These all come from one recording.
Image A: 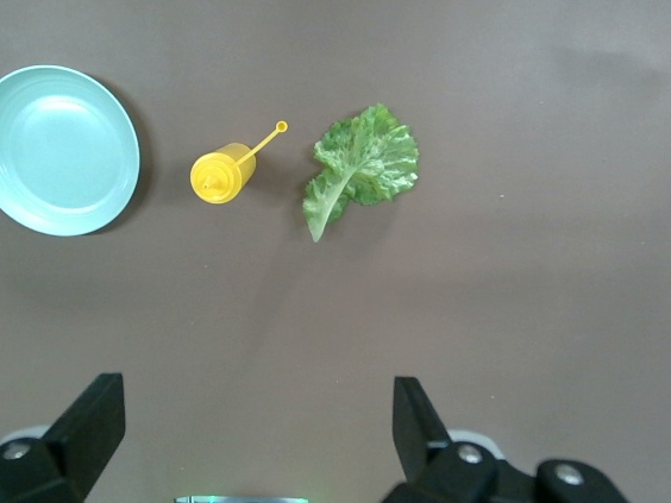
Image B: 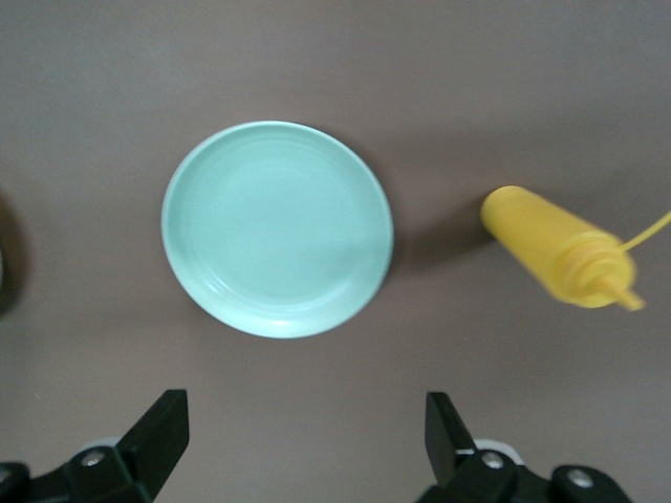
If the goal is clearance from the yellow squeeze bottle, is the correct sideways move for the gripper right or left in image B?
left
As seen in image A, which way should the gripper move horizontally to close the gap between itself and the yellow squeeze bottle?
left
